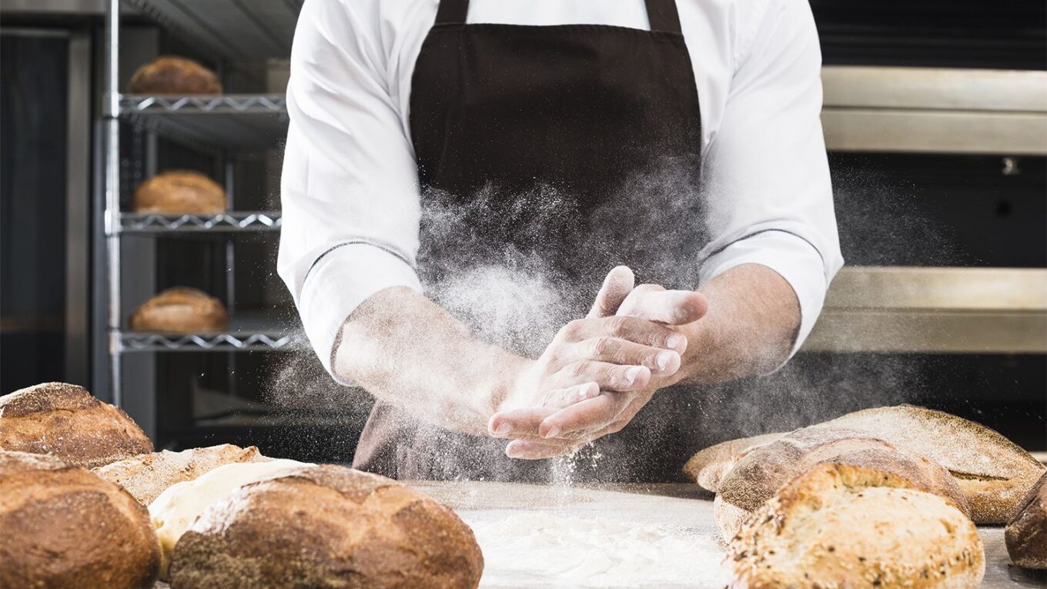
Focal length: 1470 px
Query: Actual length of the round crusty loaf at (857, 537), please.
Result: Best guess, 7.0 inches.
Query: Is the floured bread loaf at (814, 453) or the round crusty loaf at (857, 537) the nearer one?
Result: The round crusty loaf, by the look of it.
